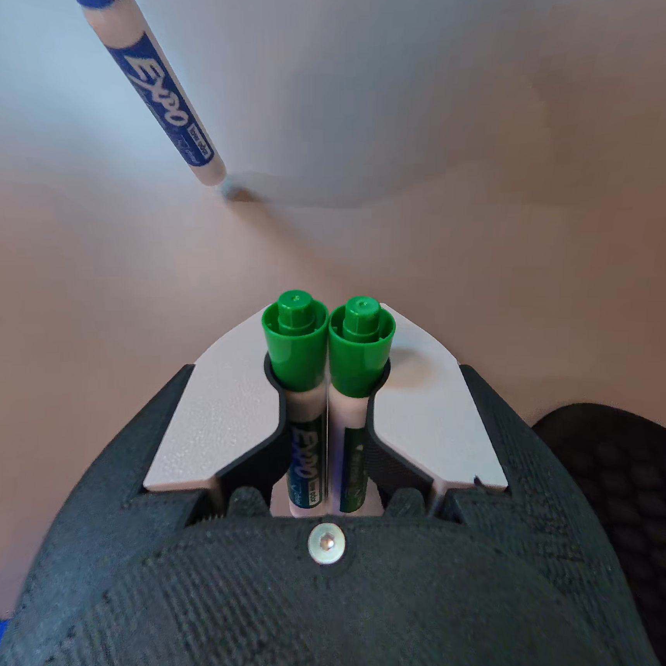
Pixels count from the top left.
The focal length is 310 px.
Depth comparison of the blue marker near 158,91 and the grey table near 439,159: the farther is the grey table.
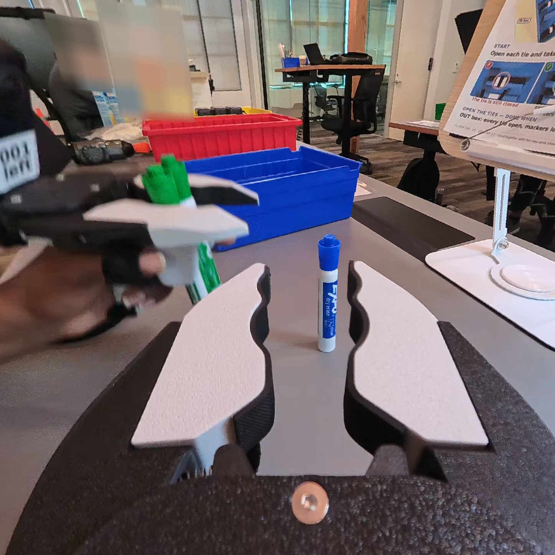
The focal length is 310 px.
Depth comparison of the grey table near 533,375 and the red bin near 220,135: the farther is the red bin.
